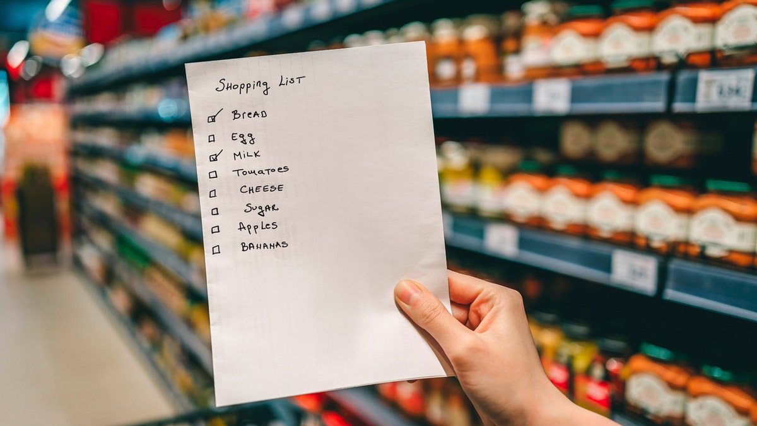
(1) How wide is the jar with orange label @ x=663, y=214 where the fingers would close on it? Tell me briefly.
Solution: The jar with orange label @ x=663, y=214 is roughly 0.076 m across.
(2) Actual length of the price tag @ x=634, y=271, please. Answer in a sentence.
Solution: In the real world, the longest dimension of the price tag @ x=634, y=271 is about 0.072 m.
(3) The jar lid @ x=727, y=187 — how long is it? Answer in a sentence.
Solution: The object referred to as the jar lid @ x=727, y=187 is roughly 0.061 m long.
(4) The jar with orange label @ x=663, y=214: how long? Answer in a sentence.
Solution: Physically, the jar with orange label @ x=663, y=214 is about 0.107 m in length.
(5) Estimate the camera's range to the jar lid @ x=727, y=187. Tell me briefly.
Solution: The depth of the jar lid @ x=727, y=187 is 0.996 m.
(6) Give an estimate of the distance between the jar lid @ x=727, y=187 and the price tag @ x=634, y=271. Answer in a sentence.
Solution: The segment joining the jar lid @ x=727, y=187 and the price tag @ x=634, y=271 has a length of 0.169 m.
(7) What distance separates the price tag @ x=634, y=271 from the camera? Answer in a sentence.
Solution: The price tag @ x=634, y=271 lies at roughly 1.056 m from the camera.
